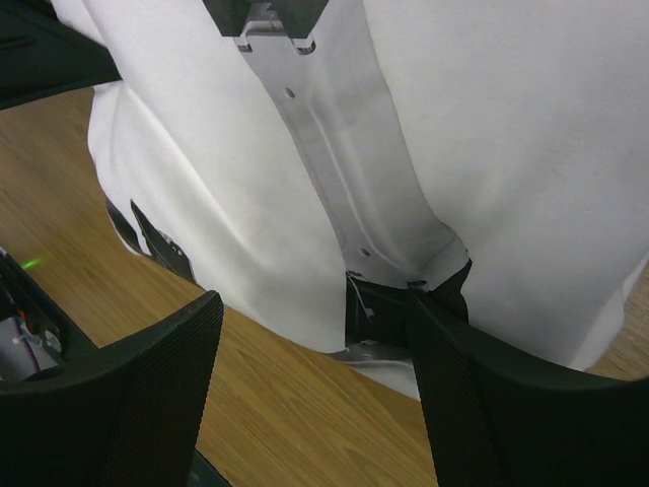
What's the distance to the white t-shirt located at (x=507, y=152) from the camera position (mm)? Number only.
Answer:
96
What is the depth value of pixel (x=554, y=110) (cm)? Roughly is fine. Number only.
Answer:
9
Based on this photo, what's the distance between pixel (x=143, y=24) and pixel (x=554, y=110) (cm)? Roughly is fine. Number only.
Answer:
13
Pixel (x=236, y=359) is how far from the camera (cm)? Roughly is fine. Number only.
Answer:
26
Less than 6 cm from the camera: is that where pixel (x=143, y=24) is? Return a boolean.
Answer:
False
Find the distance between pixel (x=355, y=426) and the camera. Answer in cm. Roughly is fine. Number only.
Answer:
23
